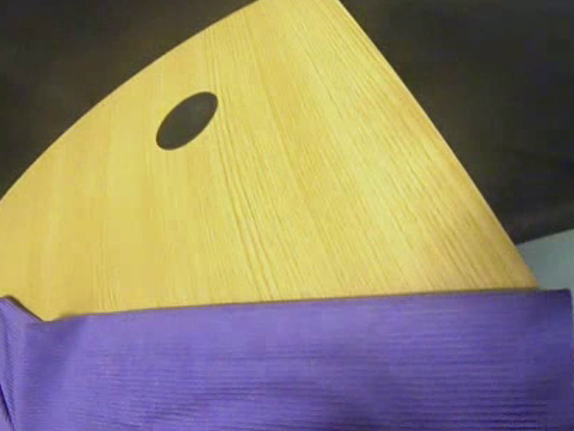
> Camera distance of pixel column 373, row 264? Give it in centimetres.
20.4 centimetres
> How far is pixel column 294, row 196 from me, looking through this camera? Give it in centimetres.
24.6 centimetres
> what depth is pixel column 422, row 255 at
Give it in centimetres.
19.4 centimetres
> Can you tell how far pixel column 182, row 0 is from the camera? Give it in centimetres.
37.2 centimetres
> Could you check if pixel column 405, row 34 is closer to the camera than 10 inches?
no
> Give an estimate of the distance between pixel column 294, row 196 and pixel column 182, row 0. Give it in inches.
10.8 inches
